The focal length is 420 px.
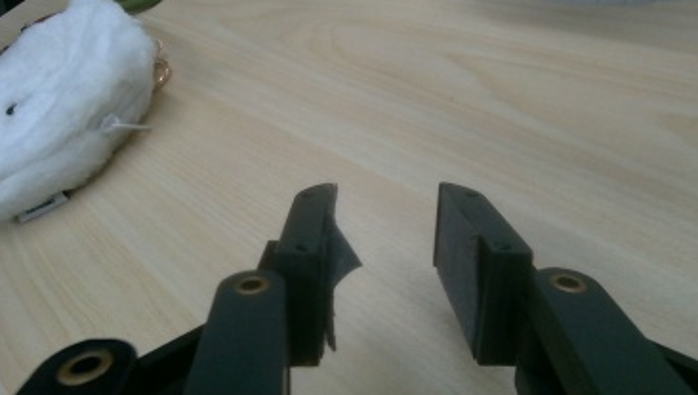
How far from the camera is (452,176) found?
0.478 feet

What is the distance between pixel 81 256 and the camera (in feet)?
0.58

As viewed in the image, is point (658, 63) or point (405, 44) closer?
point (658, 63)

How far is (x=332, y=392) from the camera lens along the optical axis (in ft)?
0.39

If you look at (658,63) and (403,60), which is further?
(403,60)

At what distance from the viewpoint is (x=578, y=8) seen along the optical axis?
17.3cm

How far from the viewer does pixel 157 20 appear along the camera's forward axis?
0.29m

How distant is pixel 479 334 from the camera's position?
0.252ft

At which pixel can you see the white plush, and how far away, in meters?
[39,111], 0.192 meters

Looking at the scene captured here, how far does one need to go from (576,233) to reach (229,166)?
13.6 centimetres

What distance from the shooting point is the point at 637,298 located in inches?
4.25

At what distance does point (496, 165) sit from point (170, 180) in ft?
0.46

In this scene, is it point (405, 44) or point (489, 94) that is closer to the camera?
point (489, 94)

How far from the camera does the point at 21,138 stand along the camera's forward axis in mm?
186

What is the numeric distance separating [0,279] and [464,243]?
20.7 centimetres

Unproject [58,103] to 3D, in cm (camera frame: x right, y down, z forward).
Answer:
(-13.6, -4.4, 19.1)

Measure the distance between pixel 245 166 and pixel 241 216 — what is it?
26 millimetres

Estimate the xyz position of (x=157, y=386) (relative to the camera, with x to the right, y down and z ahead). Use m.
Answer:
(-0.029, 0.028, 0.062)
